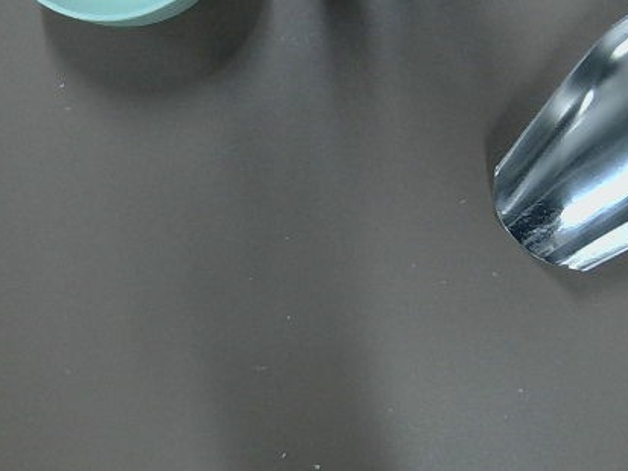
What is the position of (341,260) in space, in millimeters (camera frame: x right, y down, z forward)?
(15, 14, 384)

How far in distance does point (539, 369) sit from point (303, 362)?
4.95 inches

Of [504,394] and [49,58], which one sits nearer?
[504,394]

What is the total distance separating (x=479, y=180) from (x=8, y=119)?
0.273 m

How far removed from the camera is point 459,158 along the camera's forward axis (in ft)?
1.235

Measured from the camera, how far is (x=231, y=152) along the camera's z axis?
396 millimetres

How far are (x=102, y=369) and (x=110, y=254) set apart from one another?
6.6cm

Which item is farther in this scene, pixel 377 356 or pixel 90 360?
pixel 90 360

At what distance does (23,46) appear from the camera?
1.368 feet

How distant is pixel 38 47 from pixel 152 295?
160mm

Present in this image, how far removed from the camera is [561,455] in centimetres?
36.3

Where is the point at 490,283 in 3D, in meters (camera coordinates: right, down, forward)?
(0.094, 0.026, 0.372)

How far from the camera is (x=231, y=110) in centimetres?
39.7

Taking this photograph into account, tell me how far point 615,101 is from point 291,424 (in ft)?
0.782

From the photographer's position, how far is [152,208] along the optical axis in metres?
0.402

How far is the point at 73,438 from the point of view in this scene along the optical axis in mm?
404

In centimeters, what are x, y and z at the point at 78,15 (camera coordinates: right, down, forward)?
(-11.7, -10.9, 35.4)

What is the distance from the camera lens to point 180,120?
0.401 metres

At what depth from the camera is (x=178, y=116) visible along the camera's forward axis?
401 millimetres

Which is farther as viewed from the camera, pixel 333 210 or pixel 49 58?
pixel 49 58

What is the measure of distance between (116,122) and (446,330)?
0.720 feet
